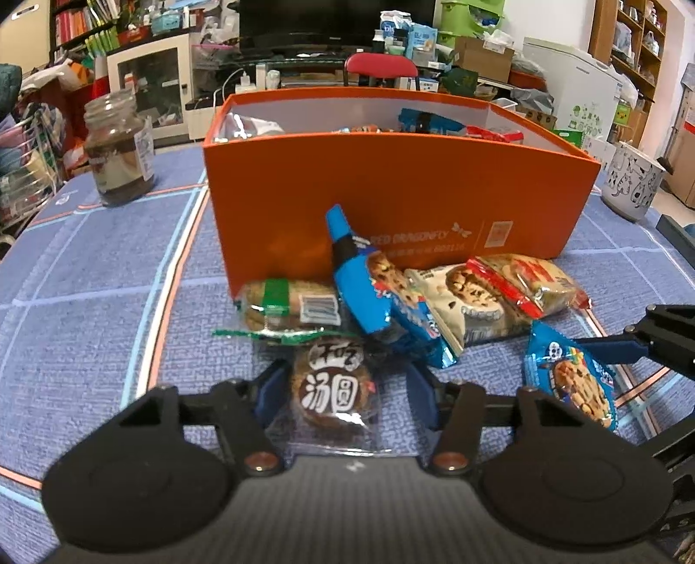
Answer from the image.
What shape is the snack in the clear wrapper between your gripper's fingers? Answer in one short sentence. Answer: It is round.
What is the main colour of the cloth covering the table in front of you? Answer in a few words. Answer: Mostly blue
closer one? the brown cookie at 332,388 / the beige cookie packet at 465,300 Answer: The brown cookie
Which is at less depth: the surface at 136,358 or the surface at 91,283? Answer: The surface at 136,358
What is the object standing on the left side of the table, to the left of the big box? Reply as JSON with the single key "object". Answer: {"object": "glass jar"}
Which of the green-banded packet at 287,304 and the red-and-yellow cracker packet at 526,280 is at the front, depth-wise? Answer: The green-banded packet
